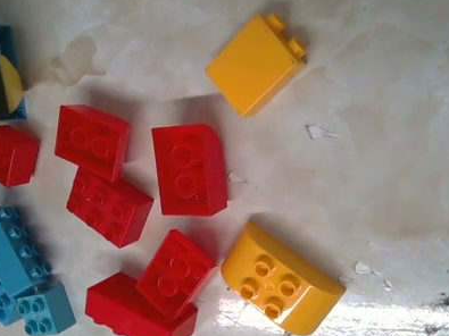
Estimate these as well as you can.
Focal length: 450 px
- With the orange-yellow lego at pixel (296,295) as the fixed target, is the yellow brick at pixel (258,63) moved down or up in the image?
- Down.
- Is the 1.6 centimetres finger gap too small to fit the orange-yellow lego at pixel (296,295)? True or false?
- True.
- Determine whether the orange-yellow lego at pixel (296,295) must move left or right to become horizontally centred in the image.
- Left.
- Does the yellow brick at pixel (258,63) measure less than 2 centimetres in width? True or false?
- False.
